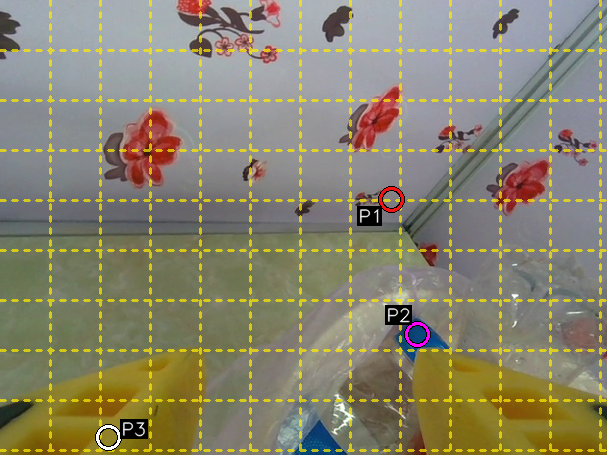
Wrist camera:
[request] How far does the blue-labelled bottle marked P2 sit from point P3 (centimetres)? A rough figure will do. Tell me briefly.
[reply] Just about 17 centimetres.
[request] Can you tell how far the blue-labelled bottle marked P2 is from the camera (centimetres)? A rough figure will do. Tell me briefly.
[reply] 19 centimetres.
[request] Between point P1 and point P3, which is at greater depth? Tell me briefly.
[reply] Point P1, it's more distant.
